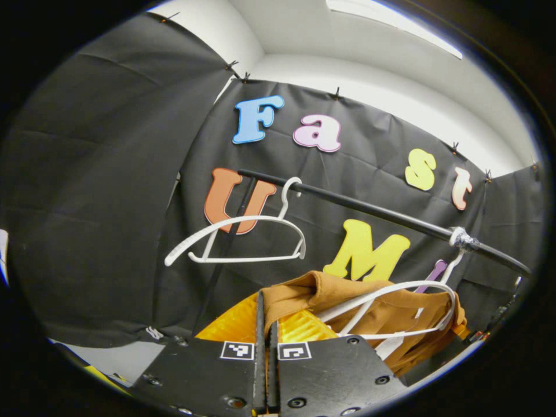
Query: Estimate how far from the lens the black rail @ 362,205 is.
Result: Approximately 249 millimetres.
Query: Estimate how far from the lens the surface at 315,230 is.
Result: Approximately 734 millimetres.
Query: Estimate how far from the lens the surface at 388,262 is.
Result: Approximately 654 millimetres.
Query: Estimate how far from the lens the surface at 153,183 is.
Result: Approximately 687 millimetres.
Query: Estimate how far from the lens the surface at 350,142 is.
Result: Approximately 782 millimetres.
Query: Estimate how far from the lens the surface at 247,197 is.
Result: Approximately 410 millimetres.
